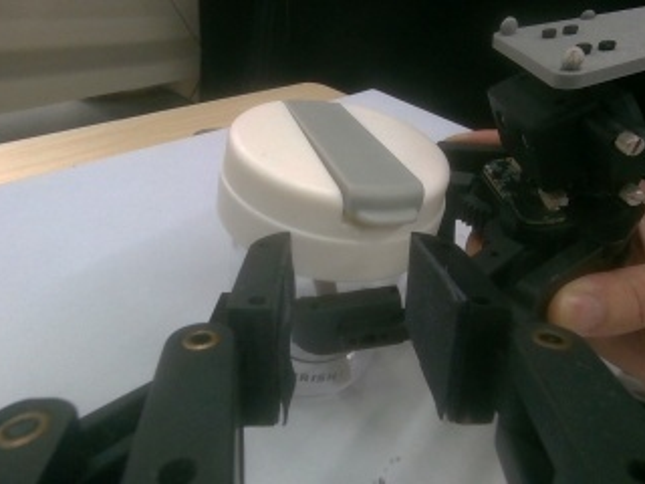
Operator: What depth does the camera see the grey strap at pixel column 355, row 164 at? Round it.
Robot: about 14 cm
Operator: How far back from the lens is the spot at pixel column 101, row 57? Round it.
Robot: about 142 cm
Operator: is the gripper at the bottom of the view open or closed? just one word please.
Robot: open
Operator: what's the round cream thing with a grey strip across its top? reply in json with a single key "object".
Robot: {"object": "lid"}
Operator: Tell me how far into the scene the cream lid at pixel column 331, row 192 sits, measured from the camera. Round it.
Robot: about 13 cm
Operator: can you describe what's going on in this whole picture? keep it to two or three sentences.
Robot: a clear container with a cream lid and a grey strap stands on a white surface, with black gripper fingers on either side of it. on the right, a hand is holding another black mechanical device with a grey plate on top. behind that there's a light wooden edge and a dark background.
